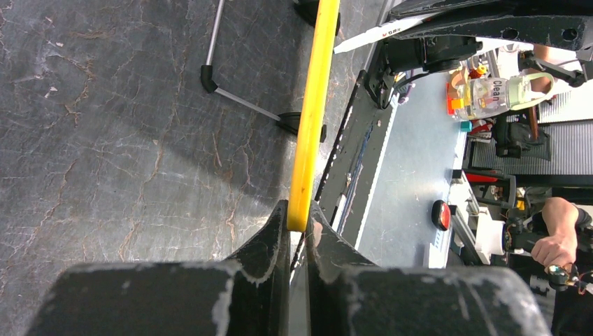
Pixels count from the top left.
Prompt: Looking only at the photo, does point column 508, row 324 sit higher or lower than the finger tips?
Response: lower

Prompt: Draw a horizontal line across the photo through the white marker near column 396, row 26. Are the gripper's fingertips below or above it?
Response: below

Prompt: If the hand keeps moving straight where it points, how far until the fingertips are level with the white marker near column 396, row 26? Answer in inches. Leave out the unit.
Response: 5.9

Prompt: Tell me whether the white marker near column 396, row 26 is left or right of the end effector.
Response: right

